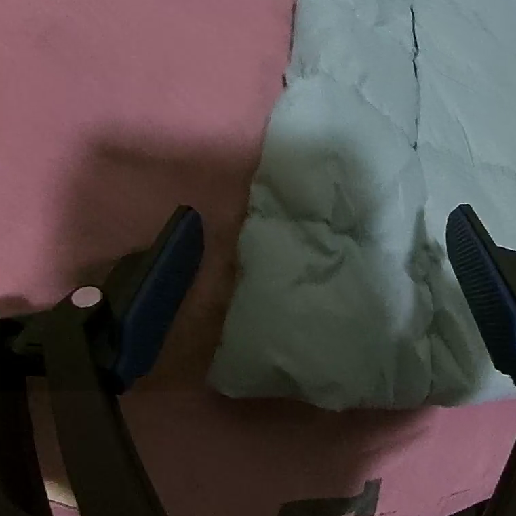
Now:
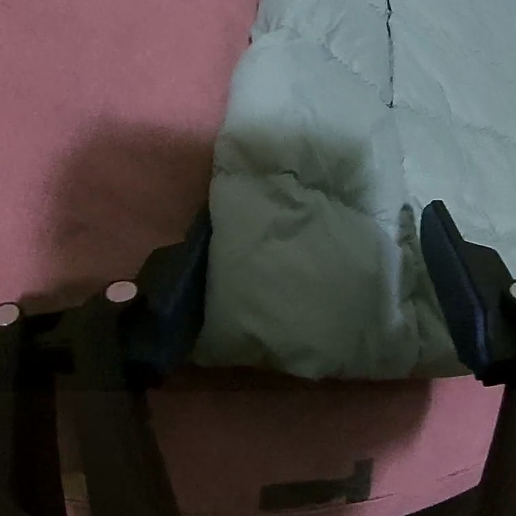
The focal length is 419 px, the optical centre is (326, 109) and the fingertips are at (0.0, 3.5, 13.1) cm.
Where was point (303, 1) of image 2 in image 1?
[337, 44]
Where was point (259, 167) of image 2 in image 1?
[293, 212]
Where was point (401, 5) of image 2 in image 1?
[428, 42]
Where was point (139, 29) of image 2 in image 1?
[175, 69]
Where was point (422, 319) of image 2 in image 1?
[435, 354]
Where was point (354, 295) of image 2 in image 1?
[376, 334]
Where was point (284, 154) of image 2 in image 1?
[317, 200]
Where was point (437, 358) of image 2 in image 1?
[445, 389]
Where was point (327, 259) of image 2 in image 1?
[354, 301]
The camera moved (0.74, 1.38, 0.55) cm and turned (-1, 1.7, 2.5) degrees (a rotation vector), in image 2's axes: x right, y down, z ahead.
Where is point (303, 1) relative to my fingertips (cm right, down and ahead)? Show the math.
In image 1: (337, 44)
Lens distortion: small
Corrected for the turn = (337, 44) rotated by (1, -1.7, -2.5) degrees = (322, 36)
Shift in y = 36 - 1 = 35 px
Pixels from centre = 36 - 109 = -73 px
Depth = (focal length * move down - pixels from centre * move ahead) / shift = (419 * 1.38 - (-73) * 0.55) / 35 = (578.22 - (-40.15)) / 35 = 618.37 / 35 = 17.7 cm
Right of the camera = (x - centre x) * depth / focal length = (303 - 326) * 17.7 / 419 = -1.0 cm
Down from the camera = (y - centre y) * depth / focal length = (1 - 109) * 17.7 / 419 = -4.6 cm
From the fingertips = (right, down, depth) - fingertips = (-1.0, -4.6, 17.7) - (0.0, 3.5, 13.1) = (-1.0, -8.1, 4.6) cm
Would closing now pinch that exact spot? no
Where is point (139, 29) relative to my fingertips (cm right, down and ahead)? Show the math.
In image 1: (175, 69)
Lens distortion: too large to triangulate
Estimated depth ~ 13.6 cm
Right of the camera ~ -6.6 cm
Down from the camera ~ -2.8 cm
From the fingertips = (right, down, depth) - fingertips = (-6.6, -2.8, 13.6) - (0.0, 3.5, 13.1) = (-6.6, -6.3, 0.5) cm
Would closing now pinch that exact spot? no
